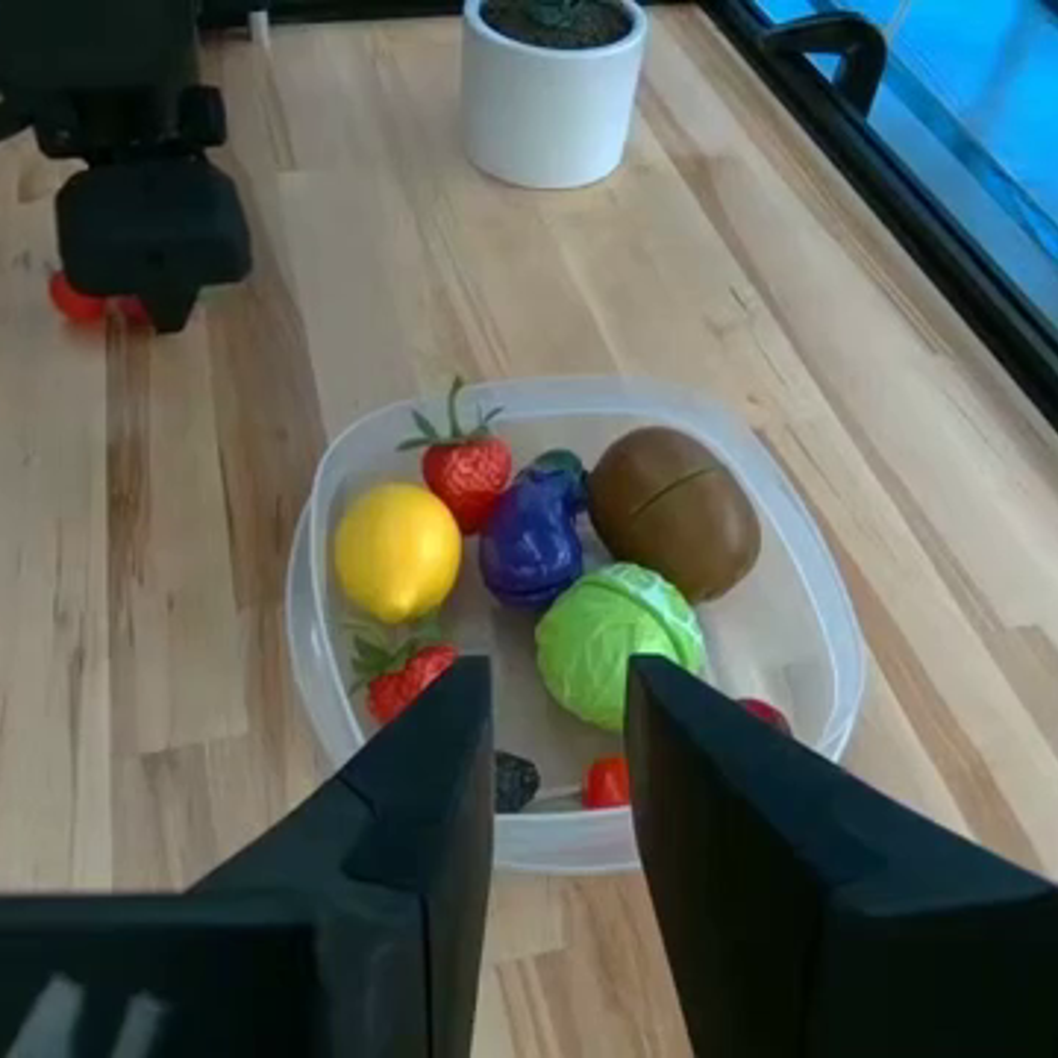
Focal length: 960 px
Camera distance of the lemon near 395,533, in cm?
31.3
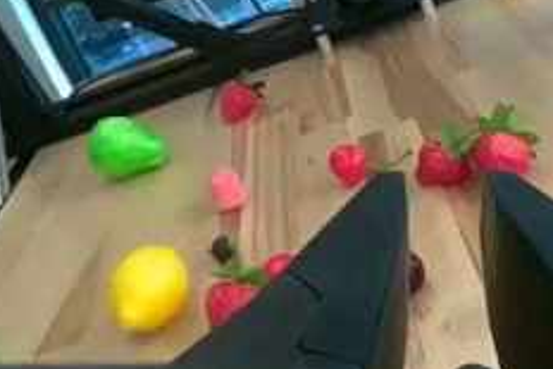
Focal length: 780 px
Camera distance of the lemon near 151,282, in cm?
42.6
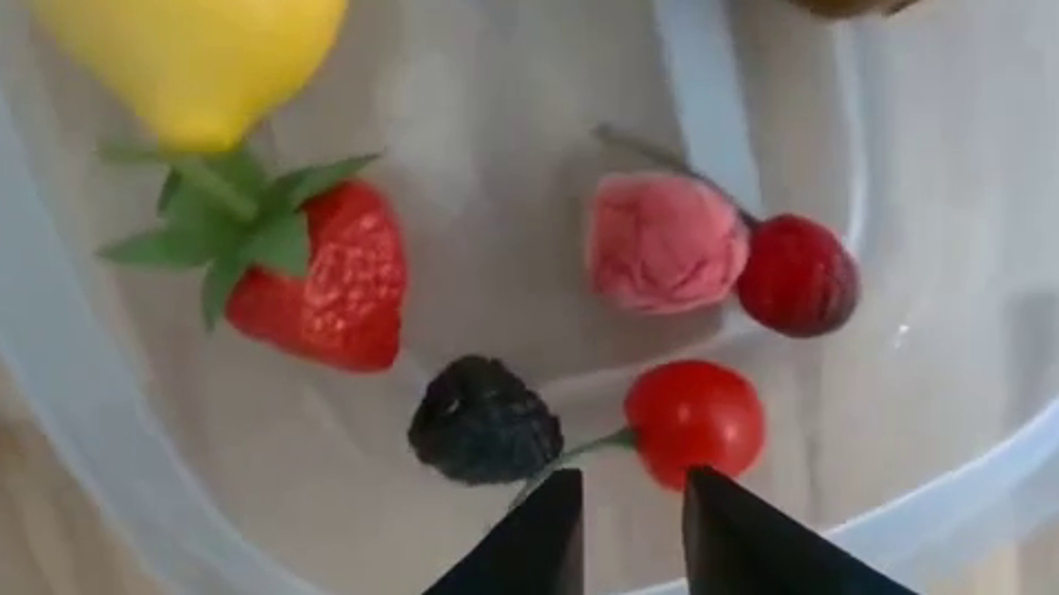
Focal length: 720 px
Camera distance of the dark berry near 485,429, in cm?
13.6
